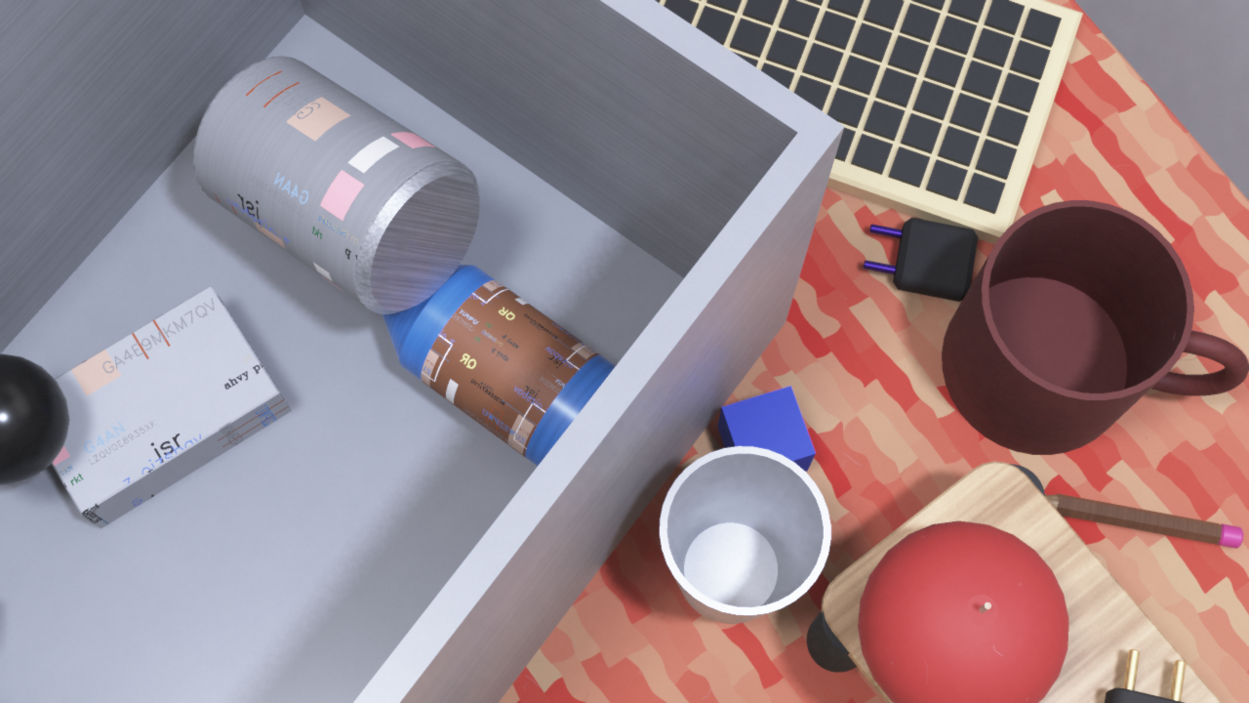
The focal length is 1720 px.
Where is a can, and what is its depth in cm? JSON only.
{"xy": [337, 184], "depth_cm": 71.0}
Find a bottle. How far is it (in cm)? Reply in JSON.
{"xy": [499, 360], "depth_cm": 75.4}
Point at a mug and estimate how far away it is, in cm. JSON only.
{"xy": [1075, 329], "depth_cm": 81.8}
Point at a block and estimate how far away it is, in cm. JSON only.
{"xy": [768, 426], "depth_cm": 77.3}
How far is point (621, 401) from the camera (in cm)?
58.2
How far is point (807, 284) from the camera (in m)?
0.829
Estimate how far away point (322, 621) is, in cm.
77.5
